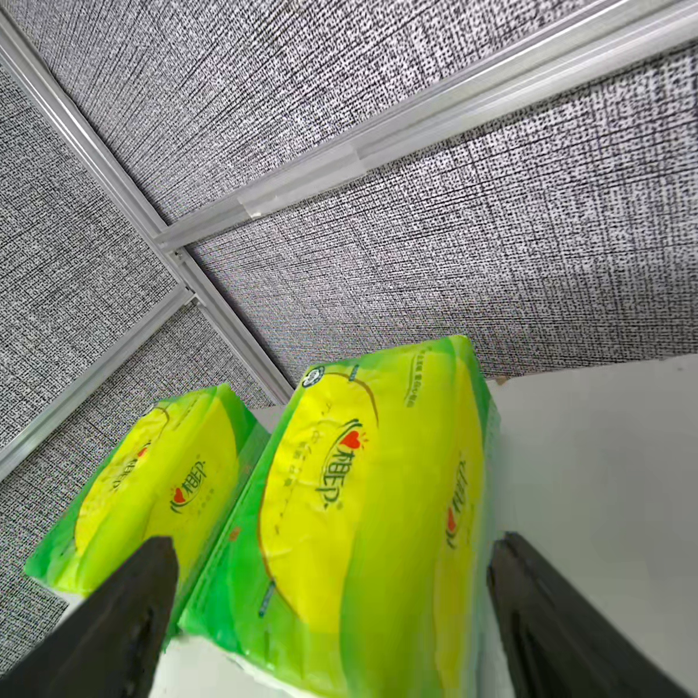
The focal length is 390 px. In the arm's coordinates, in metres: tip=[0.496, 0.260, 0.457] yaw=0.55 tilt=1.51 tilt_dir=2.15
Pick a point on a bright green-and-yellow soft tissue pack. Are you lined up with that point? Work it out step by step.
Bright green-and-yellow soft tissue pack: pixel (337, 592)
Going straight down, the gripper lands at: (393, 630)
Offset right in the picture ≈ -0.016 m
Offset up in the picture ≈ 0.012 m
Picture right, in the arm's axes = (cos(yaw), sin(yaw)) = (cos(0.55), sin(0.55)) = (0.853, 0.523)
Picture up, in the arm's axes = (-sin(yaw), cos(yaw)) = (-0.523, 0.853)
Move = offset right * picture right + offset up * picture up = -0.016 * (0.853, 0.523) + 0.012 * (-0.523, 0.853) = (-0.020, 0.002) m
New position = tip + move = (0.496, 0.260) + (-0.020, 0.002) = (0.476, 0.262) m
Distance to move = sqrt((-0.020)^2 + 0.002^2) = 0.02010 m
Lined up (within 0.02 m)? 0.02010 >= 0.02, so no
